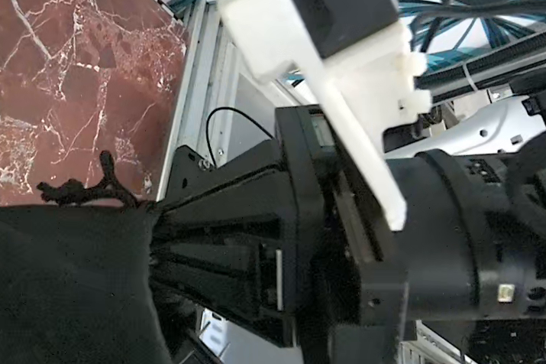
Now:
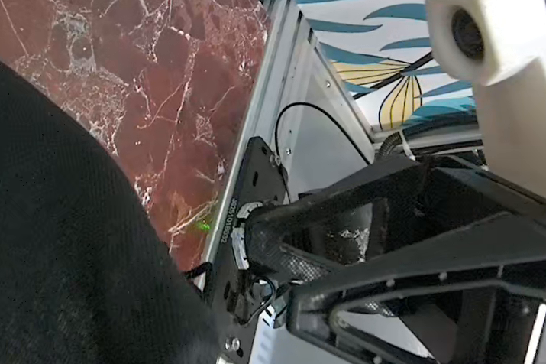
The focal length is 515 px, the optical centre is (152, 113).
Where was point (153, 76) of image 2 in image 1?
[63, 112]
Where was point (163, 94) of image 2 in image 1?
[76, 127]
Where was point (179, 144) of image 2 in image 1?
[98, 170]
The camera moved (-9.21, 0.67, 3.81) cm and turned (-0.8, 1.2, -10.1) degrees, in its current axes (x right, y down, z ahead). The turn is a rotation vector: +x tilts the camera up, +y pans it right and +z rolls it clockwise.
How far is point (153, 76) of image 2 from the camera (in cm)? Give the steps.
Match in image 1: (63, 112)
Lens distortion: small
With the camera's turn undone = (63, 112) rotated by (0.8, -1.2, 10.1) degrees = (54, 88)
Parallax in x = 54 - 153 = -99 px
Pixels from centre = 54 - 152 = -98 px
Depth = (focal length * move right - pixels from centre * move ahead) / parallax = (515 * (-9.21) - (-98) * 3.81) / (-99) = (-4743.15 - (-373.38)) / (-99) = -4369.77 / (-99) = 44.1 cm
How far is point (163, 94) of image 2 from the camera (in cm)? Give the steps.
Match in image 1: (76, 127)
Lens distortion: small
With the camera's turn undone = (76, 127) rotated by (0.8, -1.2, 10.1) degrees = (64, 105)
Parallax in x = 64 - 163 = -99 px
Pixels from centre = 64 - 152 = -88 px
Depth = (focal length * move right - pixels from centre * move ahead) / parallax = (515 * (-9.21) - (-88) * 3.81) / (-99) = (-4743.15 - (-335.28)) / (-99) = -4407.87 / (-99) = 44.5 cm
